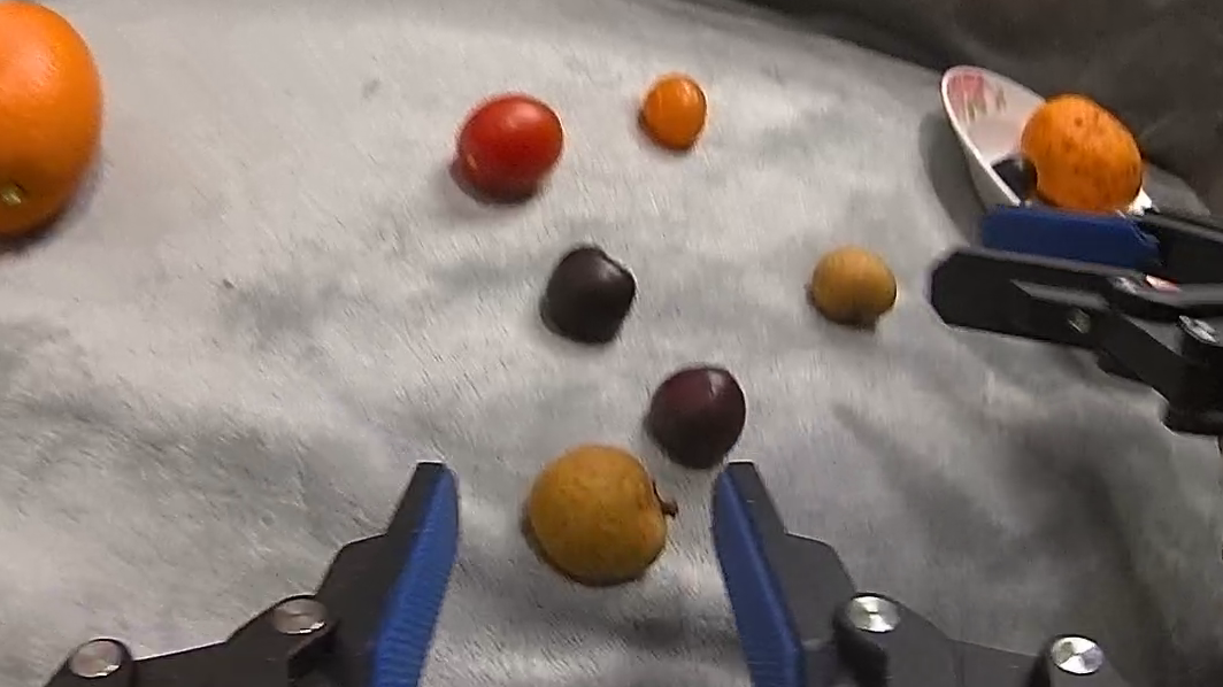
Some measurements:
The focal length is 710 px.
Query: Would the tomato seen at (507, 138) go between two walls 7 cm apart?
A) No B) Yes
Result: B
Query: Need depth of the big orange seen at (9, 86) from the camera.
A) 13.1 cm B) 5.6 cm C) 8.6 cm D) 3.7 cm
Result: A
